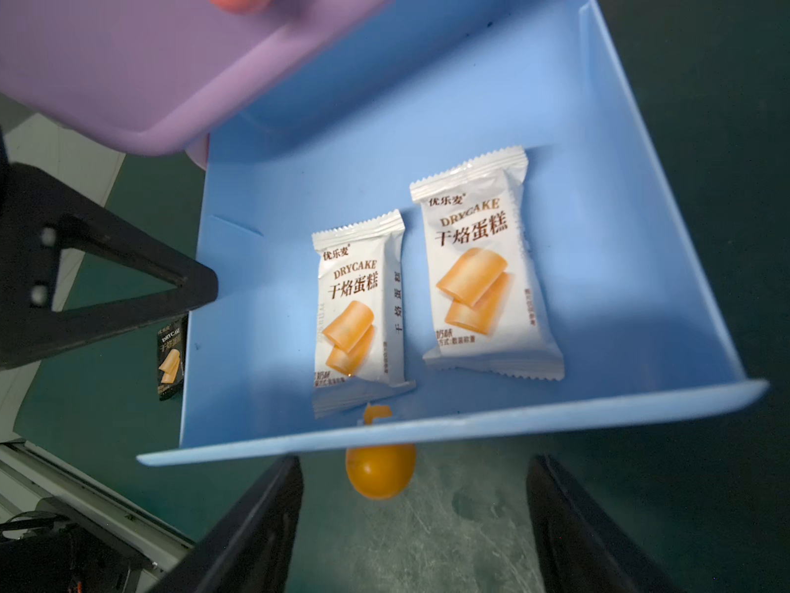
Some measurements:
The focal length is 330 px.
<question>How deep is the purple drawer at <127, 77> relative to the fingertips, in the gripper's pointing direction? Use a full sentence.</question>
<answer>The approach depth from the fingertips to the purple drawer at <127, 77> is about 3.1 inches.</answer>
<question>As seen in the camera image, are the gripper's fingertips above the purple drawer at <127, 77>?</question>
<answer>No.</answer>
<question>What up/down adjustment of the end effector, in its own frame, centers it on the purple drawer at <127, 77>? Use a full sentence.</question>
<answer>The up/down offset of the purple drawer at <127, 77> from the tool axis, in the end effector's frame, is 3.9 inches up.</answer>
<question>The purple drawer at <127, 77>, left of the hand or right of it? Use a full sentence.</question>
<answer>Aligning the TCP with the purple drawer at <127, 77> requires a shift to the left.</answer>
